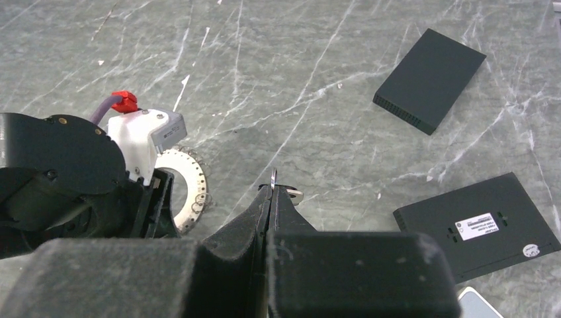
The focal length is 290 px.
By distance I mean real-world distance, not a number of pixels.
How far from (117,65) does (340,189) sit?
0.455 m

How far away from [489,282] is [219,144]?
398mm

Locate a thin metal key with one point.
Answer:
(274, 177)

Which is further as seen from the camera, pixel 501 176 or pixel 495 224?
pixel 501 176

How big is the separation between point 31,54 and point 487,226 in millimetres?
812

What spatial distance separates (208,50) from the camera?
1.698ft

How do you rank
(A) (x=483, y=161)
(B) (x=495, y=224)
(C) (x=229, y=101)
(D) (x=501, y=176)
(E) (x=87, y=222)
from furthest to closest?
(C) (x=229, y=101) > (A) (x=483, y=161) > (D) (x=501, y=176) > (B) (x=495, y=224) > (E) (x=87, y=222)

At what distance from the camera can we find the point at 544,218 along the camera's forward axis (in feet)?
1.194

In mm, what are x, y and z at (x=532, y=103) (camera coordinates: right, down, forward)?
(372, -82, 428)

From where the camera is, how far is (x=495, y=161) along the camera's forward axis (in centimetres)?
39.8

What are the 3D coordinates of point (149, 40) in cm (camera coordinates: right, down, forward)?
(-25.7, -22.1, 53.8)

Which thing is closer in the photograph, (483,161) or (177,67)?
(483,161)

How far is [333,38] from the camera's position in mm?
506

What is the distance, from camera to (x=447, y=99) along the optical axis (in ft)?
1.359

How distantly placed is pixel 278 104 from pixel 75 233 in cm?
31.8

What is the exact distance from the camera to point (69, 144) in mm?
168

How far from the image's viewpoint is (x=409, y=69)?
0.440 metres

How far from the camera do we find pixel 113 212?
0.812 feet
